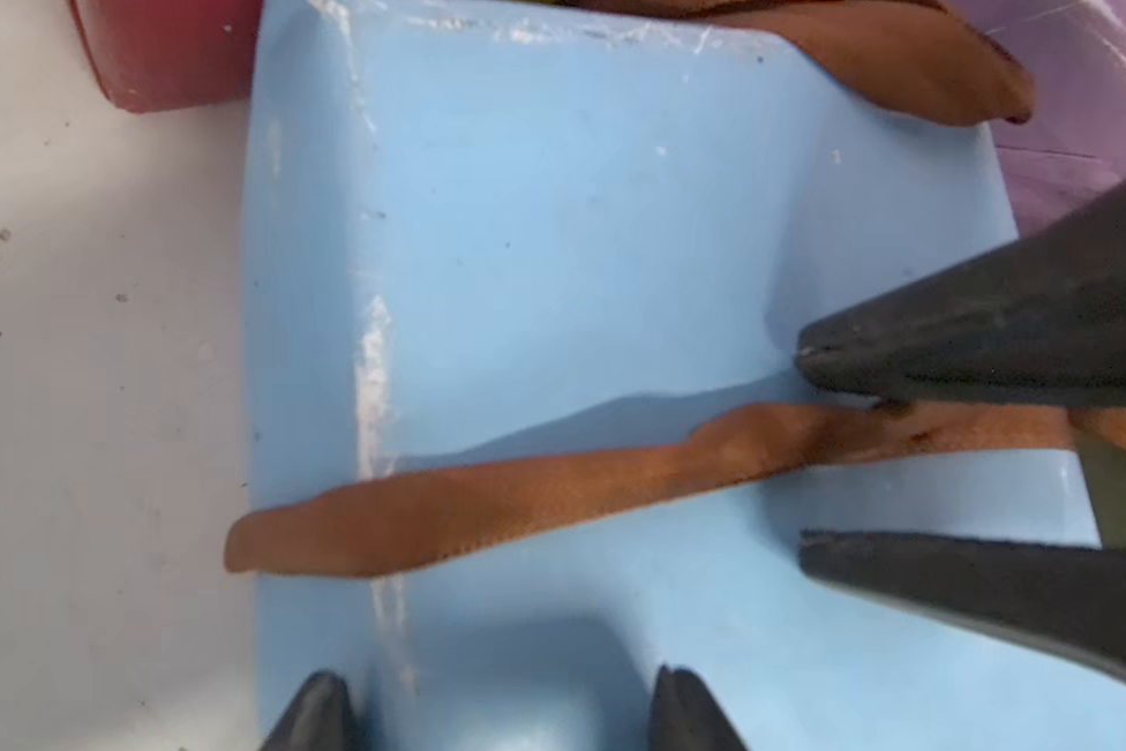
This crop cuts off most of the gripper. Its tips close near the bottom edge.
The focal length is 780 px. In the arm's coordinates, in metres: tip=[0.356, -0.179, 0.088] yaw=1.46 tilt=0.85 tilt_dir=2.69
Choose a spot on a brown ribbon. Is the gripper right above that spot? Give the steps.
Brown ribbon: pixel (501, 504)
Spot straight below the gripper: (513, 715)
Offset right in the picture ≈ -0.005 m
Offset up in the picture ≈ 0.023 m
Picture right, in the arm's axes = (cos(yaw), sin(yaw)) = (cos(1.46), sin(1.46)) = (0.111, 0.994)
Picture up, in the arm's axes = (-sin(yaw), cos(yaw)) = (-0.994, 0.111)
Move = offset right × picture right + offset up × picture up = -0.005 × (0.111, 0.994) + 0.023 × (-0.994, 0.111) = (-0.023, -0.002) m
Goal = tip + move = (0.356, -0.179) + (-0.023, -0.002) = (0.333, -0.181) m
Length of the move = √((-0.023)² + (-0.002)²) = 0.023 m
Lined up (within 0.02 m)? 0.023 ≥ 0.02, so no
